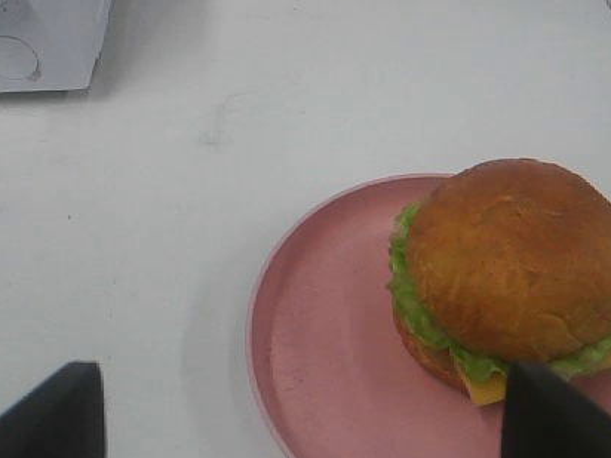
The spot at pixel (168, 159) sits 48.7 cm from the camera.
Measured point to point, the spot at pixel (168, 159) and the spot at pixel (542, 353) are 27.6 cm apart.
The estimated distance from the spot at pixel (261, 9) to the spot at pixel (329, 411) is 35.1 cm.
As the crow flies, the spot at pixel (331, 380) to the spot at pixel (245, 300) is 7.1 cm.
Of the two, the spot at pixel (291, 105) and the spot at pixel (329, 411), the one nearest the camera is the spot at pixel (329, 411).
